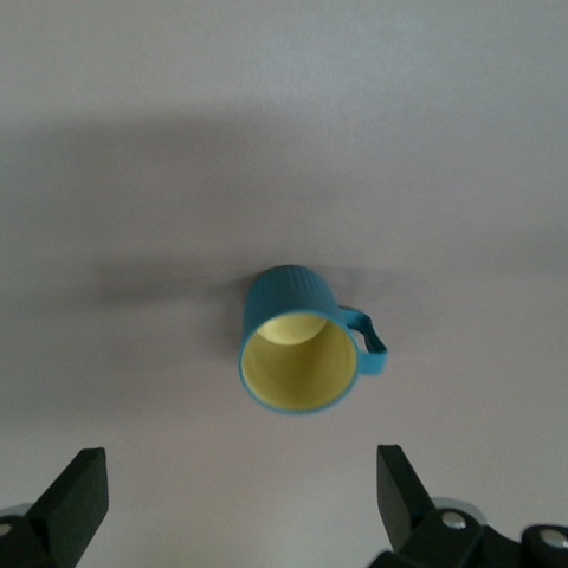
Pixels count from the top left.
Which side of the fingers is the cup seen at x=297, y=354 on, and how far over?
Roughly 3.4 cm right for the cup seen at x=297, y=354.
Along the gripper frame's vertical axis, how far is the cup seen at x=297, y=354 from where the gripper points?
For the arm to point straight at the cup seen at x=297, y=354, its up/down shift in the end effector's frame is 2.6 cm down.
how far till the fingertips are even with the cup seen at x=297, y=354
Around 22.8 cm to go.
